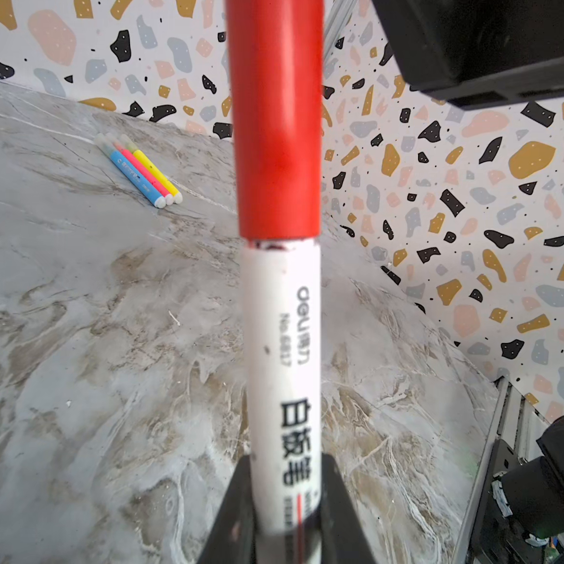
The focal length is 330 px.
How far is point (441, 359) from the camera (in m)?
0.55
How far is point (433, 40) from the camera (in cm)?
9.5
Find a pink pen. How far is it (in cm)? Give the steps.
Location: (112, 138)
Edges: (108, 132), (173, 203)
Span in pixels = sqrt((173 - 108)^2 + (203 - 132)^2) = 96 px
Actual span ≈ 13.6 cm
Distance = focal length * actual span / span in pixels = 330 * 13.6 / 96 = 46.8 cm
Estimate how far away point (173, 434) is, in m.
0.24
